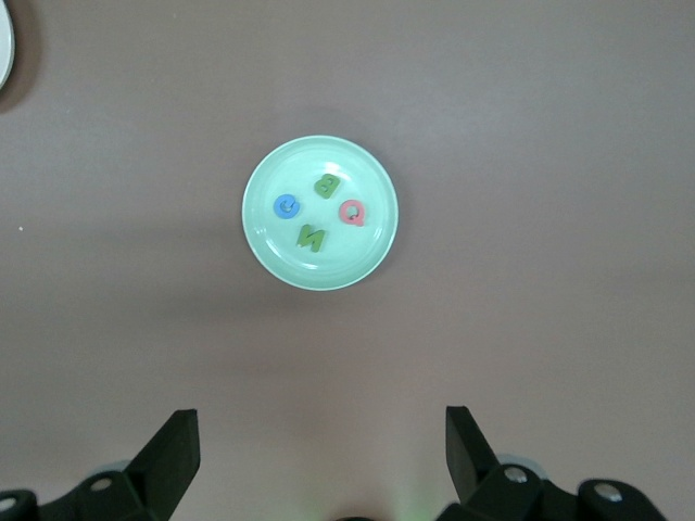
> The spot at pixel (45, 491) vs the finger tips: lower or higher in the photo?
lower
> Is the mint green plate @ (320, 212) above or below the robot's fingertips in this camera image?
above
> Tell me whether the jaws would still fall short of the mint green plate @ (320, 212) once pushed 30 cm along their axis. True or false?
true
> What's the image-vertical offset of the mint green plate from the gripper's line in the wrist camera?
up 8.0 cm
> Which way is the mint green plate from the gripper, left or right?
left
